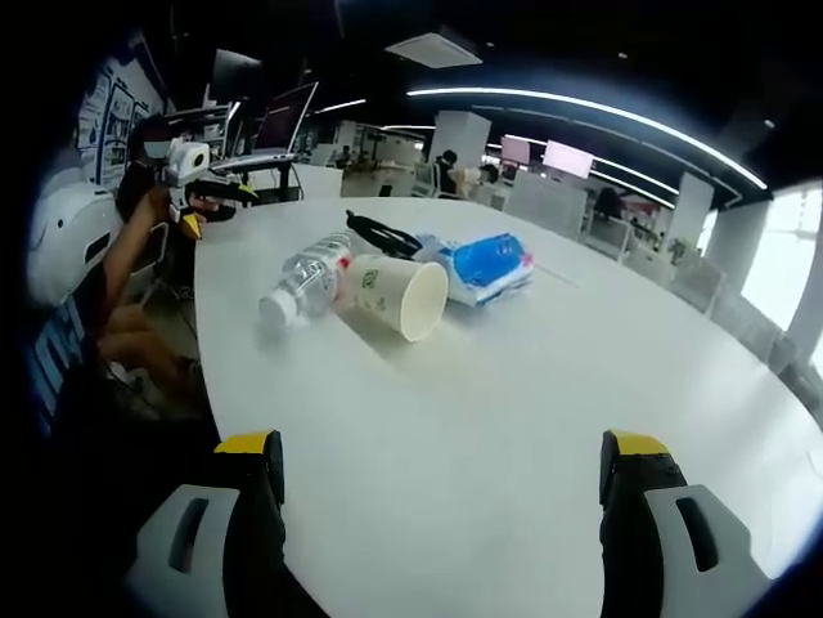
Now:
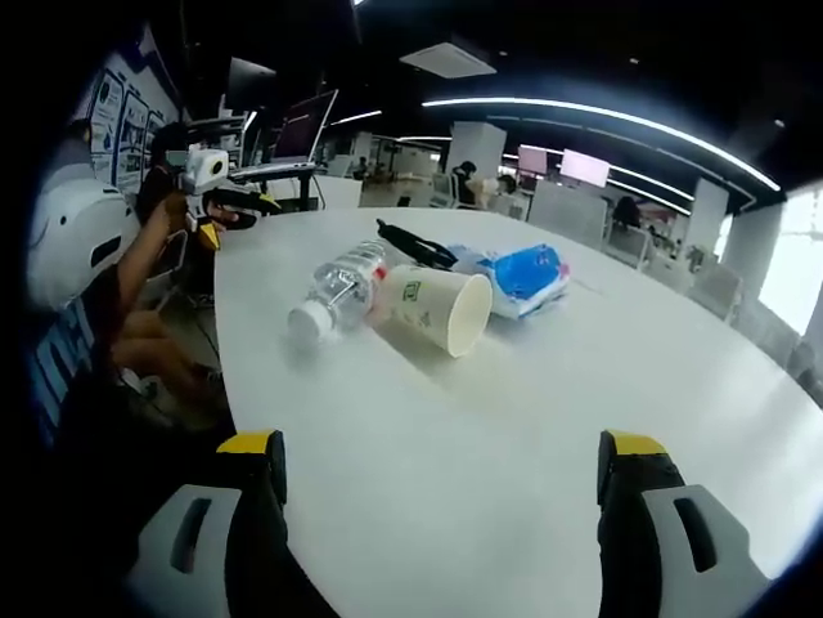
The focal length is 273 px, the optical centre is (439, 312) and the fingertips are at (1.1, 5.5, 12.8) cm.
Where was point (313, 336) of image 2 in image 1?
[280, 323]
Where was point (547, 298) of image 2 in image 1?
[507, 285]
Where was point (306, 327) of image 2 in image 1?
[274, 314]
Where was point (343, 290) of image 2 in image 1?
[309, 279]
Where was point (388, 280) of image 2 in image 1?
[351, 268]
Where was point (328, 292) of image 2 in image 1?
[296, 281]
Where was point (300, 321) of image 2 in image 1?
[268, 308]
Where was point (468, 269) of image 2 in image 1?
[428, 258]
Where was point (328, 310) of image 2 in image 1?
[294, 298]
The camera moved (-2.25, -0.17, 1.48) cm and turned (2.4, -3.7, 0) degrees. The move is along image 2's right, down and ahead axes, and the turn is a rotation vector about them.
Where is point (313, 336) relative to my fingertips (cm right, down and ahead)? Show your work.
Same point in image 1: (280, 323)
Lens distortion: too large to triangulate
Estimated depth: about 19.1 cm
Right of the camera: about -9.6 cm
Down from the camera: about 1.8 cm
Offset = (right, down, depth) - fingertips = (-9.6, 1.8, 19.1) - (1.1, 5.5, 12.8) = (-10.7, -3.7, 6.3) cm
Would closing now pinch that exact spot? no
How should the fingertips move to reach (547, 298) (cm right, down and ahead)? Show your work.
Same point in image 1: (507, 285)
Lens distortion: too large to triangulate
Estimated depth: about 30.0 cm
Right of the camera: about 12.5 cm
Down from the camera: about -1.7 cm
Offset = (right, down, depth) - fingertips = (12.5, -1.7, 30.0) - (1.1, 5.5, 12.8) = (11.4, -7.2, 17.2) cm
Would closing now pinch that exact spot? no
